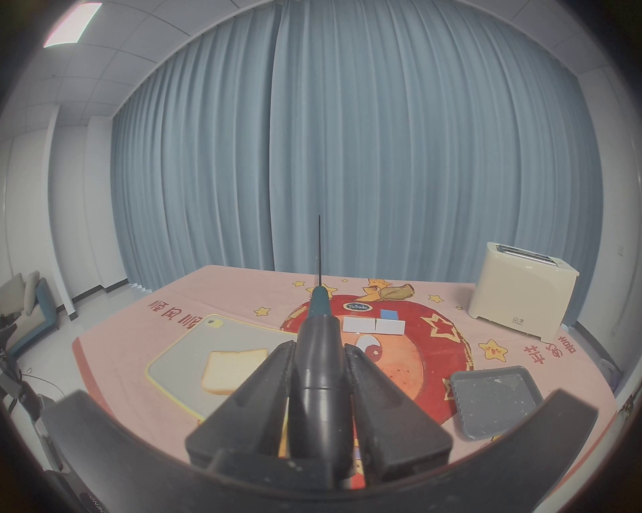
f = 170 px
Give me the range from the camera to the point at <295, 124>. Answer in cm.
The camera is 87.2 cm from the point at <295, 124>.
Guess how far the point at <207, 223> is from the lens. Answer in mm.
1226 mm or so.
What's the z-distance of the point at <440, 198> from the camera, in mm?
Somewhere near 817 mm.
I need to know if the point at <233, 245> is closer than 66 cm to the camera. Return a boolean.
false
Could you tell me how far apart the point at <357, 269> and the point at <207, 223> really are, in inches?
I get 47.0 in.
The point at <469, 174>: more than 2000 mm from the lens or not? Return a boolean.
false
